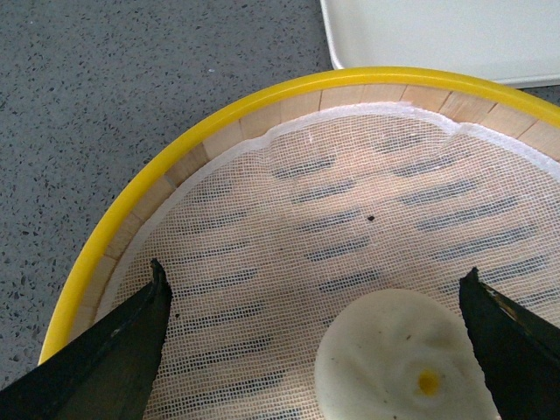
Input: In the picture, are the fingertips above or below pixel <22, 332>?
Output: Above
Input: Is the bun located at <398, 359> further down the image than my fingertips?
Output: Yes
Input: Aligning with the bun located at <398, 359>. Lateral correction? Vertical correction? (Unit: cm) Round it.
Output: Right by 3 cm and down by 2 cm
